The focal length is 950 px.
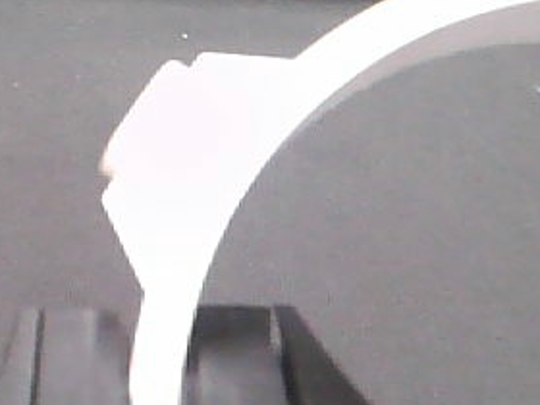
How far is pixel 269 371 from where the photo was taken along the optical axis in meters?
0.106

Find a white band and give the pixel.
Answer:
(409, 20)

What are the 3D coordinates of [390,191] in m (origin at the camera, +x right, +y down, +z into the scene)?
(0.084, -0.008, 0.693)

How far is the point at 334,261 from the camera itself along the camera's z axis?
0.628 metres

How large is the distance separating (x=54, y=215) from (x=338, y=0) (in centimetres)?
40.7

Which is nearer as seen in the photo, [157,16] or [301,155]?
[301,155]

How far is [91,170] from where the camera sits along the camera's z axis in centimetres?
67.9

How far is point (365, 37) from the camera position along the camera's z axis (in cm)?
14.9

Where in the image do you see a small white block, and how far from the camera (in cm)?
(188, 122), 18.6 cm

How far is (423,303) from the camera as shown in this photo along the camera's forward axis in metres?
0.607

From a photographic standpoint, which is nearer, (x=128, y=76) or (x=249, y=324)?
(x=249, y=324)

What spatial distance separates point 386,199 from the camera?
684 mm

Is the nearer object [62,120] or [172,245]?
[172,245]

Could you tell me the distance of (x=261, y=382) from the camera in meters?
0.104

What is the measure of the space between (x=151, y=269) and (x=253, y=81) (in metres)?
0.041

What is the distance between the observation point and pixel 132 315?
1.860ft

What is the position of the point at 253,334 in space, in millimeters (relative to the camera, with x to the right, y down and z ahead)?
(-2, 15, 112)

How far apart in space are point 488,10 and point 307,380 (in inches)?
2.78

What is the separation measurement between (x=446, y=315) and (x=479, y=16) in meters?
0.470
